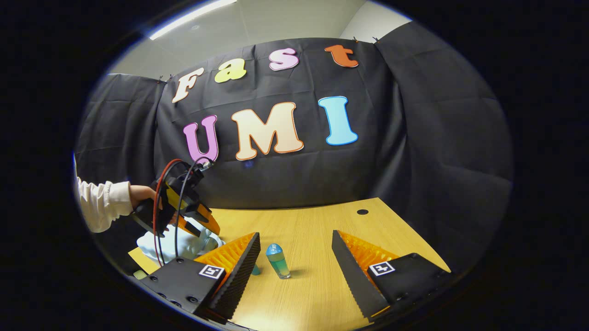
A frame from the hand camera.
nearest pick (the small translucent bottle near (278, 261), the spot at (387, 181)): small translucent bottle near (278, 261)
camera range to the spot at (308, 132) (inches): 29.1
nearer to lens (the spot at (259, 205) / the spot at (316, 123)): spot at (316, 123)
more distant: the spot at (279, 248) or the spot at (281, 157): spot at (281, 157)
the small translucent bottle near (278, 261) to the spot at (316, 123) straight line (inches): 27.8
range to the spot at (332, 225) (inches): 23.2
